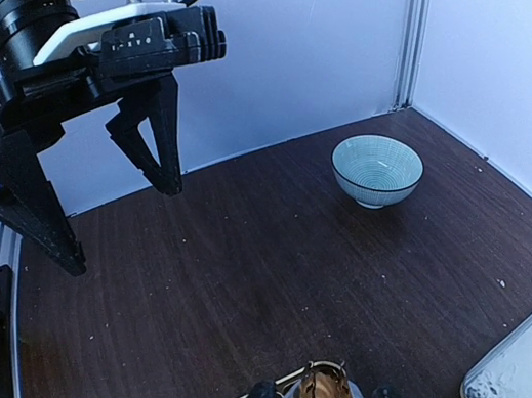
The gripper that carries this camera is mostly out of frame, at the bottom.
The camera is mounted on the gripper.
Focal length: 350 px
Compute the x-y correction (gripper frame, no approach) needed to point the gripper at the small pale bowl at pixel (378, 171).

right by 3.0 in, down by 1.8 in

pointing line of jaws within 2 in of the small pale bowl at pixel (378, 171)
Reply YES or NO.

NO

